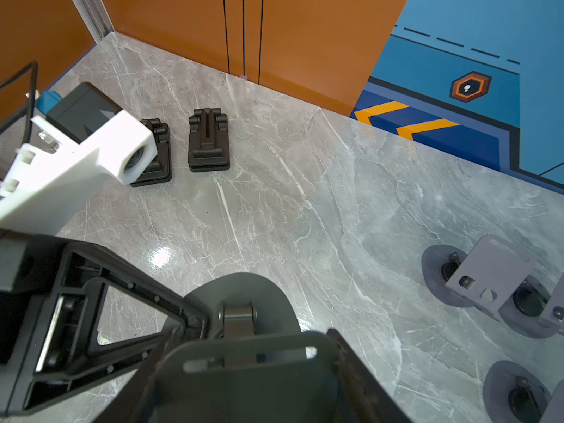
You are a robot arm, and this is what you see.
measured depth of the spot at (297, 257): 36 centimeters
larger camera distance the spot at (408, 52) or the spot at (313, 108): The spot at (313, 108)
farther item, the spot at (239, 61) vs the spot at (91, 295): The spot at (239, 61)
